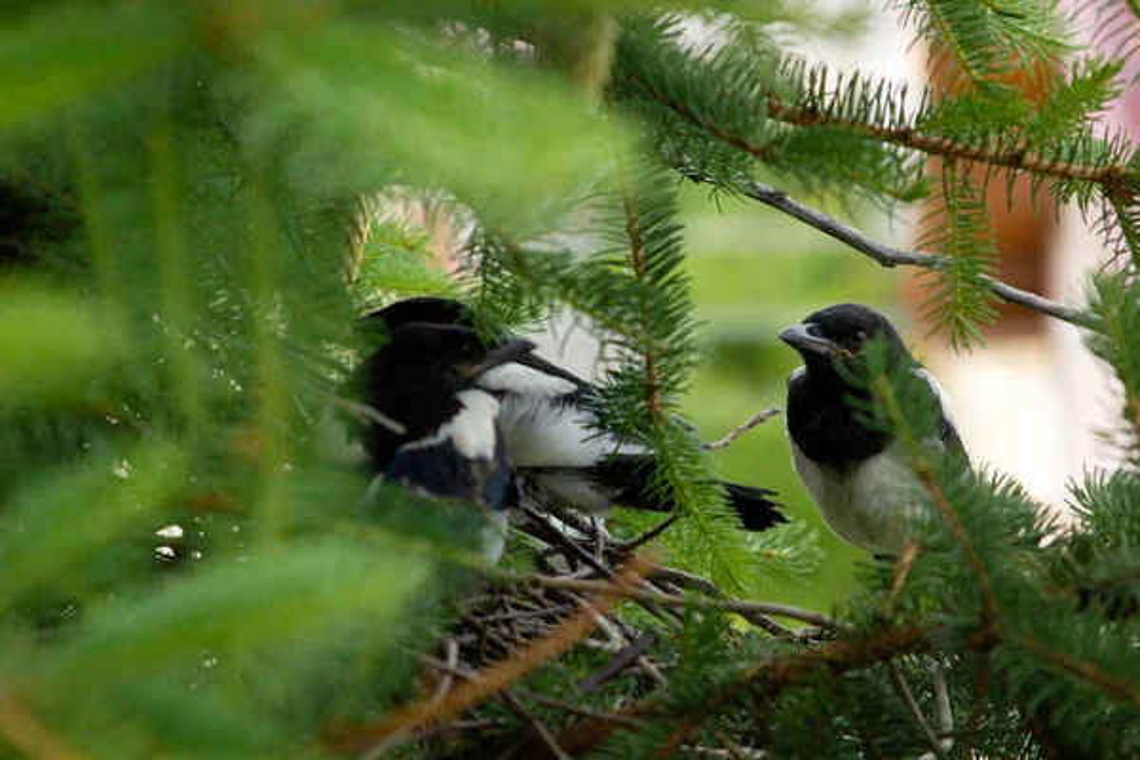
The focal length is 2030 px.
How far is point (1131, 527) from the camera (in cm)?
84.1
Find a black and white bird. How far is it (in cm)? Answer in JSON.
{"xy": [567, 432], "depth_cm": 116.0}
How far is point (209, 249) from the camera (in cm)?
74.0
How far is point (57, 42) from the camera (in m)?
0.594
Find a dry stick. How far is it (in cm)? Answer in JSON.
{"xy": [892, 251], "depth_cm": 102.6}
